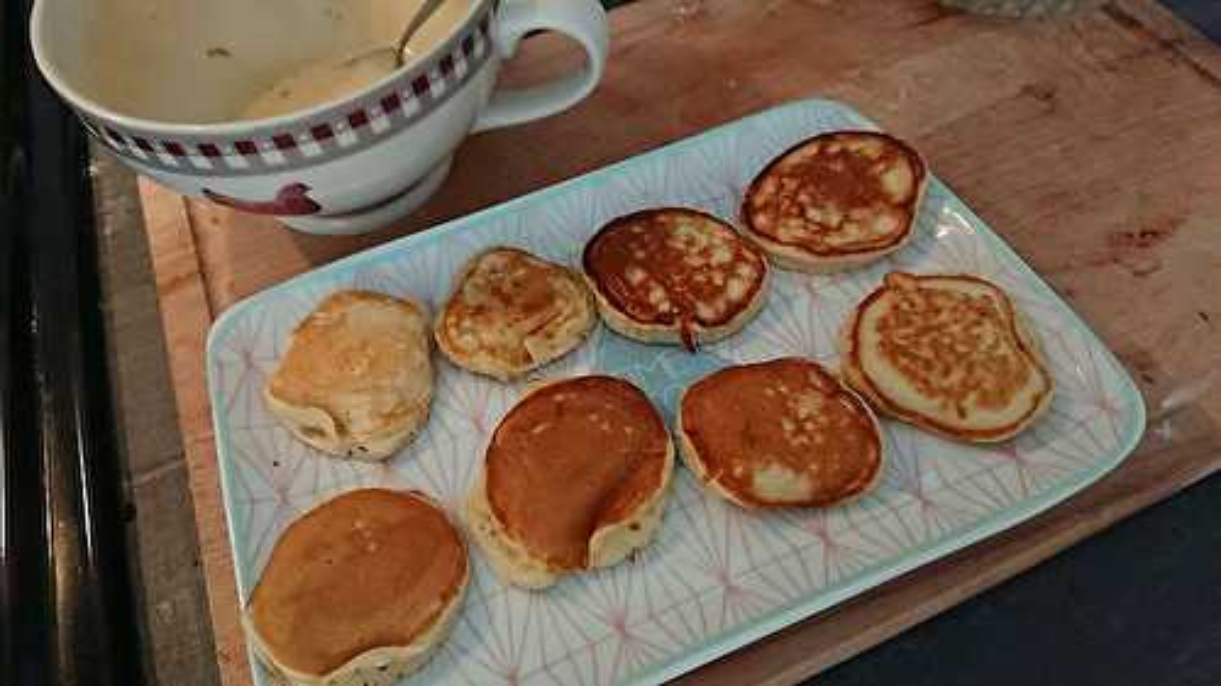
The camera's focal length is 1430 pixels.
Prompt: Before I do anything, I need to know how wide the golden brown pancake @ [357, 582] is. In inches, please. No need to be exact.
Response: About 3 inches.

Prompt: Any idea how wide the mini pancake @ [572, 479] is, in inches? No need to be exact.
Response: About 3 inches.

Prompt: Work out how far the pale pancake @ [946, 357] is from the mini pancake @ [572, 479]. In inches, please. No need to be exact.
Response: About 5 inches.

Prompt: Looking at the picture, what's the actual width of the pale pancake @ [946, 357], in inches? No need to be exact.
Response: About 3 inches.

